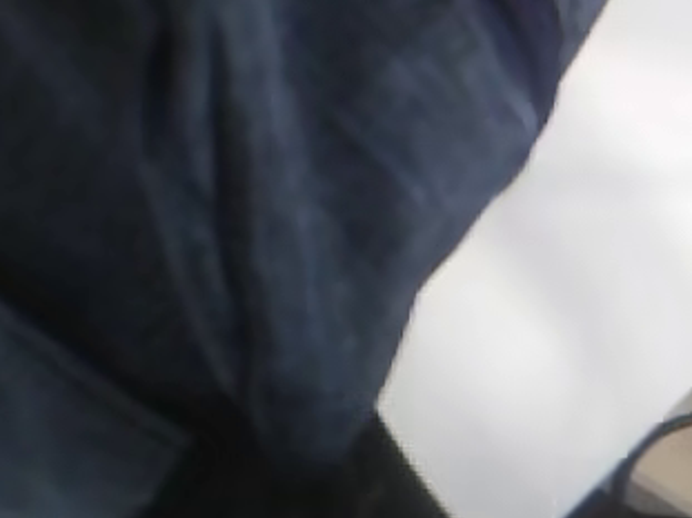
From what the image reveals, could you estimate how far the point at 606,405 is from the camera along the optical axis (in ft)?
1.081

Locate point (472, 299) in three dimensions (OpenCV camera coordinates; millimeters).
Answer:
(36, 11, 316)

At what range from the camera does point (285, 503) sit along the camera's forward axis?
4.14 inches

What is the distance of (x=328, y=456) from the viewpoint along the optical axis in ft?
0.329

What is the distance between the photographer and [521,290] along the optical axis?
32.3cm

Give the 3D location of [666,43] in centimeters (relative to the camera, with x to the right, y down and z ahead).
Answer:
(10.2, -7.0, 35.6)

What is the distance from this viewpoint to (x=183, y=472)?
9.7 centimetres

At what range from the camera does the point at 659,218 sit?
0.345 meters

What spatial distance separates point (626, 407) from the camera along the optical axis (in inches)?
13.09

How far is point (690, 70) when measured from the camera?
0.358m

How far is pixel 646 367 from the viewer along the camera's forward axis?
337 millimetres

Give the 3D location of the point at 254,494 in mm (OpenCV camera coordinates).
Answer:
(-8, 20, 94)
